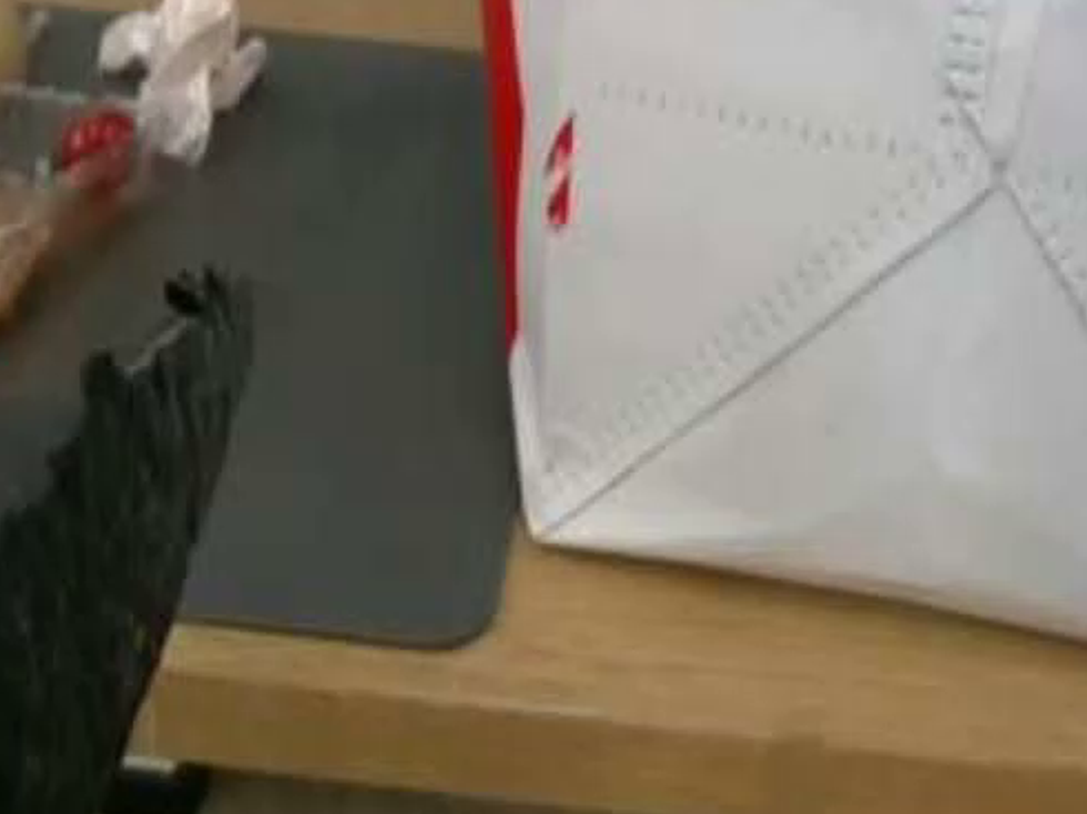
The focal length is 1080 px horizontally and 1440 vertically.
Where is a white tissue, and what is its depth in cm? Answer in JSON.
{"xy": [194, 54], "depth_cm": 47.5}
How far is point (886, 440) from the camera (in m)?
0.26
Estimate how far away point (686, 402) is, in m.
0.27
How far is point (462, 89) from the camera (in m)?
0.57
